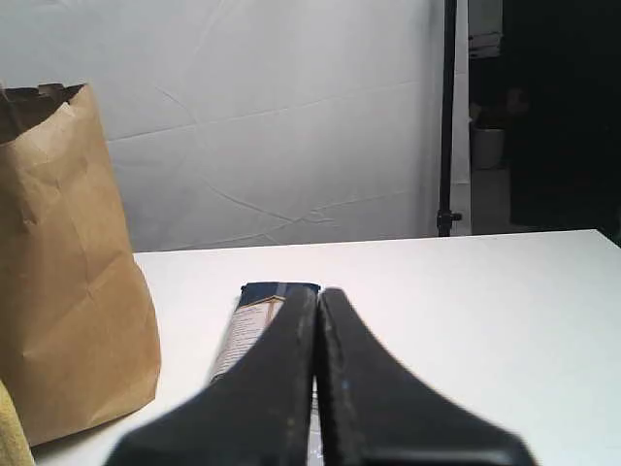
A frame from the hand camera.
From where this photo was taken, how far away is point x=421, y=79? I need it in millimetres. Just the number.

911

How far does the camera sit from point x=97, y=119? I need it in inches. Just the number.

16.0

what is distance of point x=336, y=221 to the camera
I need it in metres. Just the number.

1.020

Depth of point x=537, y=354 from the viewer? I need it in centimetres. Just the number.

46.5

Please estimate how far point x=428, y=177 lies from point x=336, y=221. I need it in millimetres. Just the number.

212

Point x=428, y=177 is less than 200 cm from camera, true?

Yep

